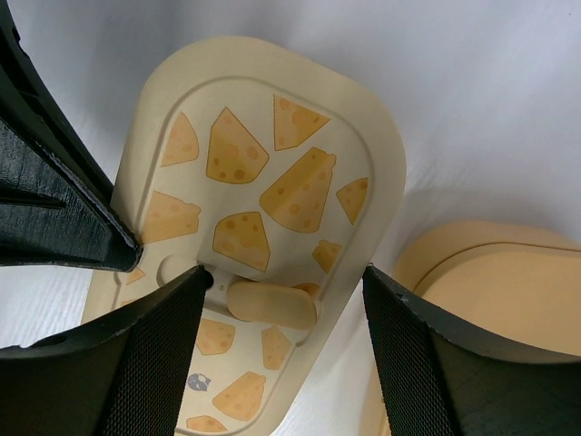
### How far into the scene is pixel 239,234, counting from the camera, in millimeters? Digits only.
142

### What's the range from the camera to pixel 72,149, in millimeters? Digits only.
125

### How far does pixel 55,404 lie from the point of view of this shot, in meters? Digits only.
0.057

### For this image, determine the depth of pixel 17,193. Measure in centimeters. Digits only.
11.0

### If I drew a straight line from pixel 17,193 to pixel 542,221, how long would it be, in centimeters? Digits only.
22.5

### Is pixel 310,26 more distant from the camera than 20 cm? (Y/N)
N

